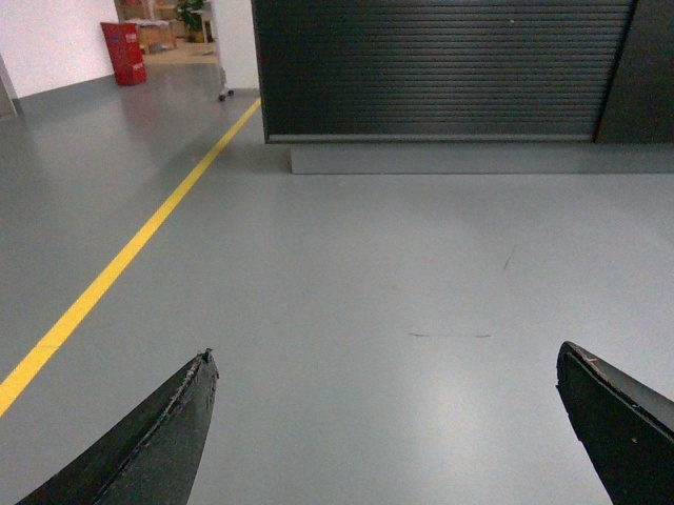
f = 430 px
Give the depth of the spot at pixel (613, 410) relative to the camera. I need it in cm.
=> Approximately 8.0 cm.
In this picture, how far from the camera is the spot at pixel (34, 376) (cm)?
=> Approximately 83.1 cm.
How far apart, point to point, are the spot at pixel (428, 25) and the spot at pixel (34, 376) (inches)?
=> Approximately 59.5 in.
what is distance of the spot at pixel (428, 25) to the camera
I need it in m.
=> Approximately 1.448 m.
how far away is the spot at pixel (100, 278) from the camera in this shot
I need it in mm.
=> Approximately 1104 mm.
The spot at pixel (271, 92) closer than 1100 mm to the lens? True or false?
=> False.
